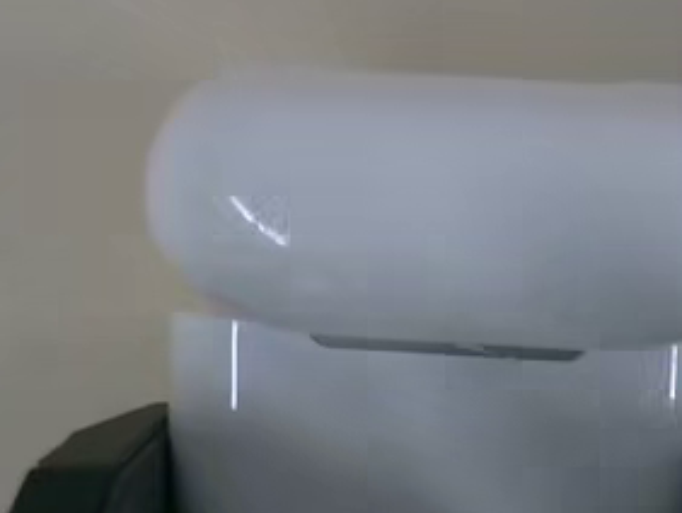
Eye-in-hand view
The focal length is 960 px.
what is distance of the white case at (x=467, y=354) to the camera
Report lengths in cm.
7.9 centimetres
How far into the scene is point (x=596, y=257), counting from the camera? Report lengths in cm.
7.0 centimetres
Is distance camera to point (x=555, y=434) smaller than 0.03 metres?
No
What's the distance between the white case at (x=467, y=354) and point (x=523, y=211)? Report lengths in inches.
0.6 inches
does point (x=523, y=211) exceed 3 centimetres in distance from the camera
Yes
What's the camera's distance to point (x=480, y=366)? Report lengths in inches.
3.1 inches
